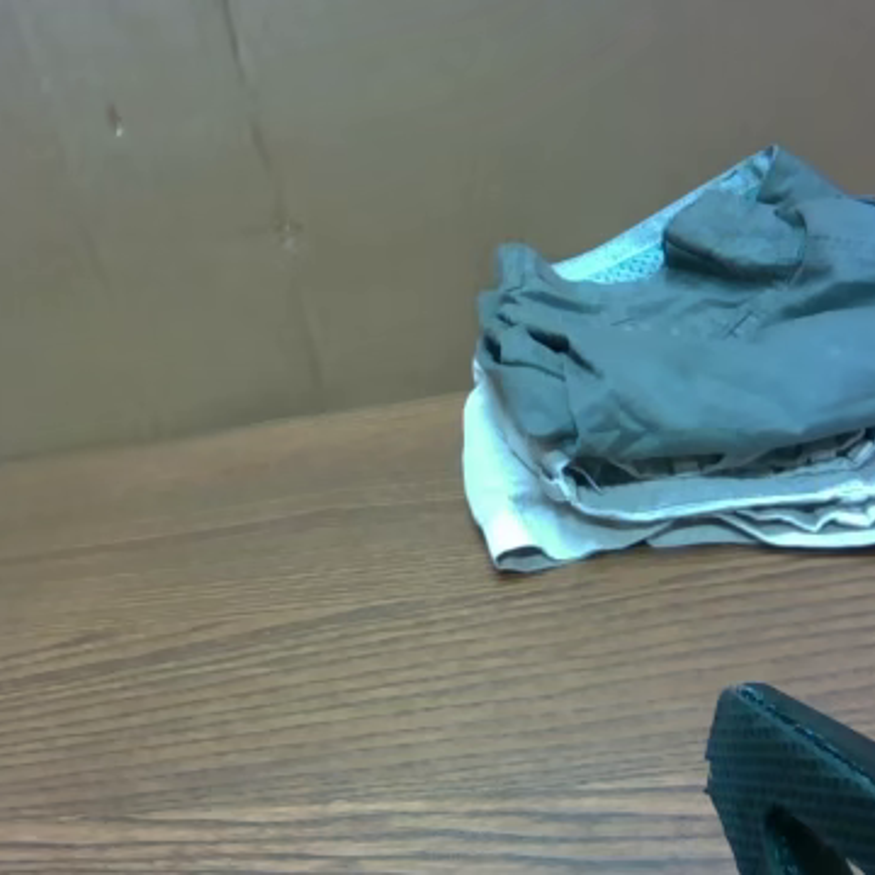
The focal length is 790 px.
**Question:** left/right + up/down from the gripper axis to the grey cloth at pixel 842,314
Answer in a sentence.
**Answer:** The gripper should go 25.9 centimeters to the right and 4.1 centimeters down.

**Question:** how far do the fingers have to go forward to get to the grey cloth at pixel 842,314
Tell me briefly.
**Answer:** About 32.7 centimeters, forward only.

